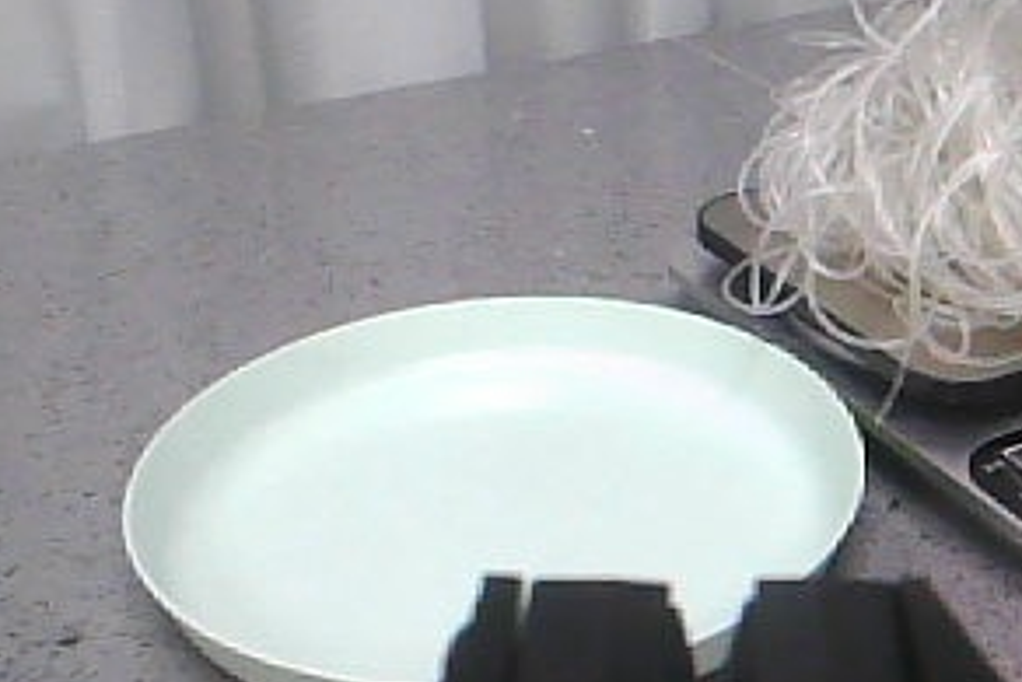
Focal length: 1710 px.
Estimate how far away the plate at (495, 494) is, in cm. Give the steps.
Physical size ≈ 17.8 cm
Edges: (135, 568), (855, 434)
Size in pixels = √((855 − 135)² + (568 − 434)²) = 732 px
Depth = focal length × physical size / size in pixels = 1710 × 17.8 / 732 = 41.6 cm
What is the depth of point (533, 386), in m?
0.502
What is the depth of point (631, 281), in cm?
58.0
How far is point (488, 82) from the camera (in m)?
0.782
